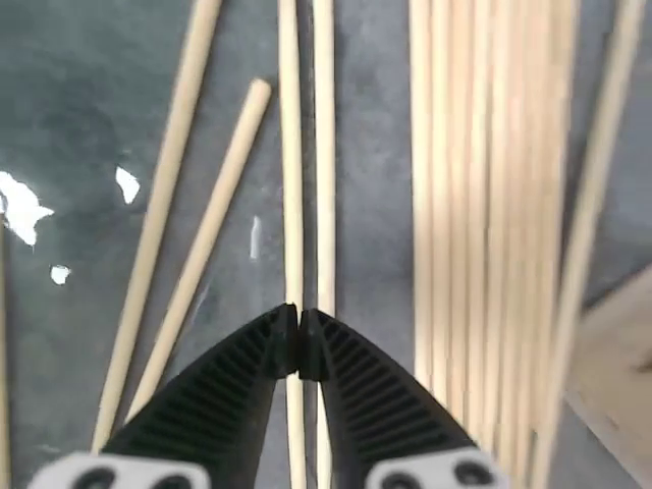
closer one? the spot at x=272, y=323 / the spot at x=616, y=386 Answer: spot at x=272, y=323
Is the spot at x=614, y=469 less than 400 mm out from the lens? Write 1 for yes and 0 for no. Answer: 1
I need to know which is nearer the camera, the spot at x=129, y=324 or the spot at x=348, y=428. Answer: spot at x=348, y=428
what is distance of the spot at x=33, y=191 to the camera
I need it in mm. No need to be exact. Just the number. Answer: 144
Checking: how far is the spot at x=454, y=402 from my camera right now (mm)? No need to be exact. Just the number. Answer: 165
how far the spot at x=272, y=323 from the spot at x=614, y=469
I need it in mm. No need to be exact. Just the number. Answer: 155
